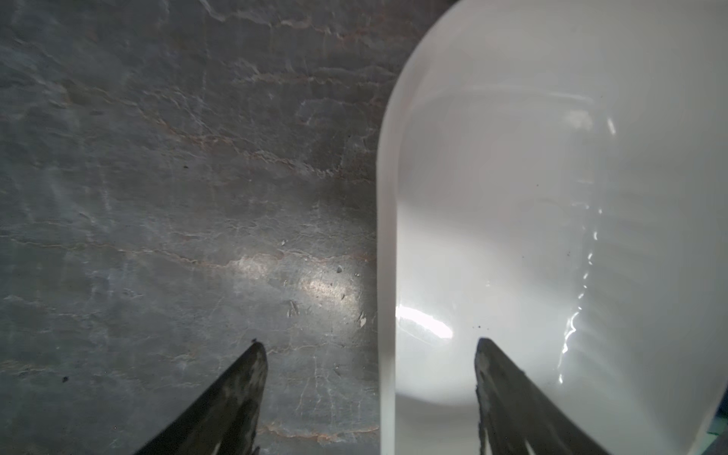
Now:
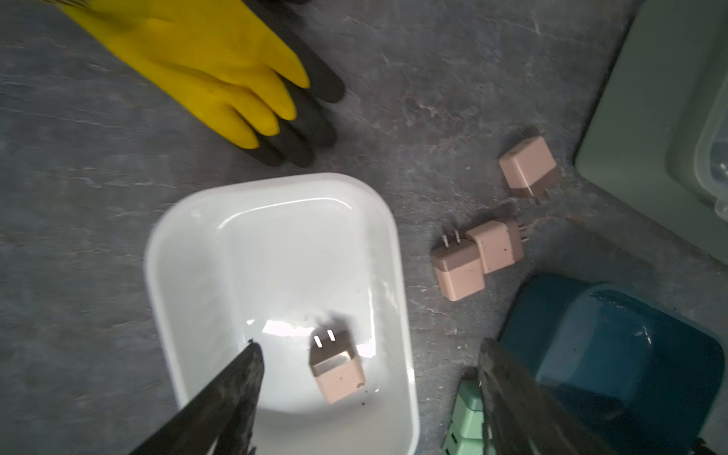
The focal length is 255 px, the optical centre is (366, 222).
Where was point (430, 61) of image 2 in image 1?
out of view
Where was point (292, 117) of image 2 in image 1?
out of view
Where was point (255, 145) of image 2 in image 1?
out of view
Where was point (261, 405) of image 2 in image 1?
[411, 384]
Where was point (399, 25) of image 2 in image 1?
out of view
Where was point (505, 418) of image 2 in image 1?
on the gripper
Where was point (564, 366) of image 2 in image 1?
out of view
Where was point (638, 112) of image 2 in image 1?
out of view
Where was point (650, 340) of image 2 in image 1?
out of view
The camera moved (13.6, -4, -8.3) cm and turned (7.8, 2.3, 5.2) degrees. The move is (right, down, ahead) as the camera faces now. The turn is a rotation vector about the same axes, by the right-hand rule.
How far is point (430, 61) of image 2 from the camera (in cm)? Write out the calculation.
Match in image 1: out of view, so can't triangulate
Estimated depth ~ 24.4 cm
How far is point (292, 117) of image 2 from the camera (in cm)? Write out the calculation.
Match in image 1: out of view, so can't triangulate
Estimated depth ~ 20.1 cm
